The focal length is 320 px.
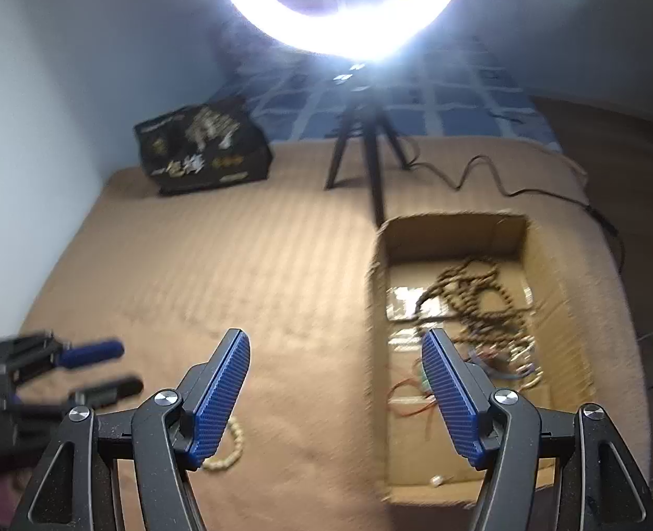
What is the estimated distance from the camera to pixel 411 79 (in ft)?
2.440

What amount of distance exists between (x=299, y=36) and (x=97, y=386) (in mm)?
371

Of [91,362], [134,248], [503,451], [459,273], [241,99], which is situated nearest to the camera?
[503,451]

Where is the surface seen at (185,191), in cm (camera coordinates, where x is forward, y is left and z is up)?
(55.7, 26.9, 13.8)

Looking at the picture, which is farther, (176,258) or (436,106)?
(436,106)

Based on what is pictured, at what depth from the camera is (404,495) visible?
0.198 metres

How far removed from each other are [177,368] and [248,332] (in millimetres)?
97

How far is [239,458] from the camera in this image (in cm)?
25.7

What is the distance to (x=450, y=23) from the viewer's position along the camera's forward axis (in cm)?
108.0

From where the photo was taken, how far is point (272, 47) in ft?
3.042

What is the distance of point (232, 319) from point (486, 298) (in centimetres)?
28.1

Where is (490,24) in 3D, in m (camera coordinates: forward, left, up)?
(1.023, -0.755, 1.105)

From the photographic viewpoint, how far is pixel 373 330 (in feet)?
0.855

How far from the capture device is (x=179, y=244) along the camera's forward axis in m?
0.465

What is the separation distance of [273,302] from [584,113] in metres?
1.732

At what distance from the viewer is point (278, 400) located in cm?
29.0

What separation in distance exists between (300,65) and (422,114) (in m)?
0.610

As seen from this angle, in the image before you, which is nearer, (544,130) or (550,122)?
(544,130)

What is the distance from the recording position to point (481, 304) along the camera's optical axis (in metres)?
0.300

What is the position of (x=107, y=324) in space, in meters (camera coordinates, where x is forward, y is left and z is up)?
(0.390, 0.323, -0.091)

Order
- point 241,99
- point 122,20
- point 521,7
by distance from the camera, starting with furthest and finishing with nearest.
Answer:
1. point 521,7
2. point 122,20
3. point 241,99

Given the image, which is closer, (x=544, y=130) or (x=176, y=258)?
(x=176, y=258)

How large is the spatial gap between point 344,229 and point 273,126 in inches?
15.77
